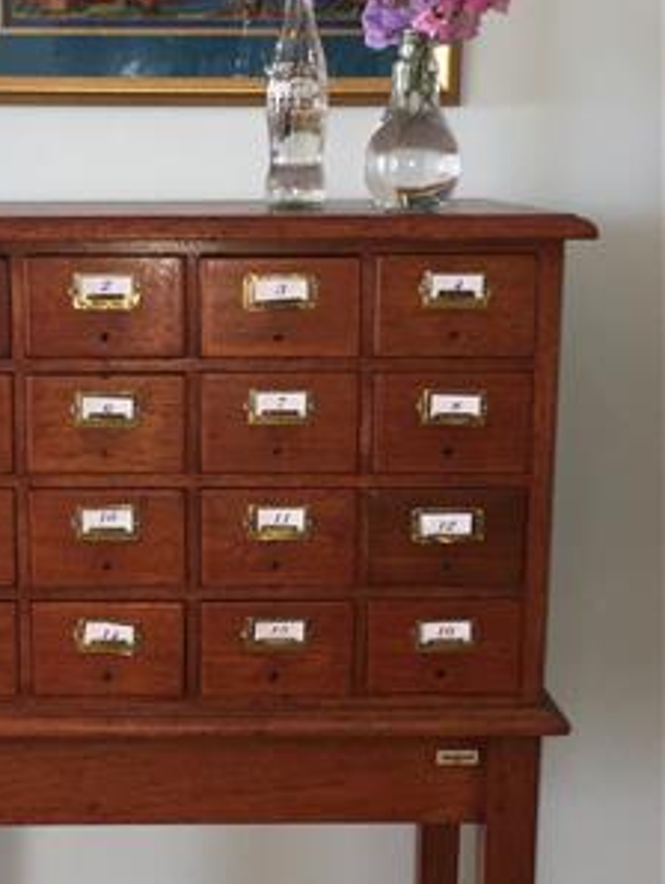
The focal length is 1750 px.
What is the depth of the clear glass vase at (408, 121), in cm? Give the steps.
Edges: (412, 33), (412, 209)
True span ~ 18.0 cm
Span in pixels = 209 - 33 = 176 px
Distance from the camera = focal length * true span / span in pixels = 1750 * 18.0 / 176 = 179.0 cm
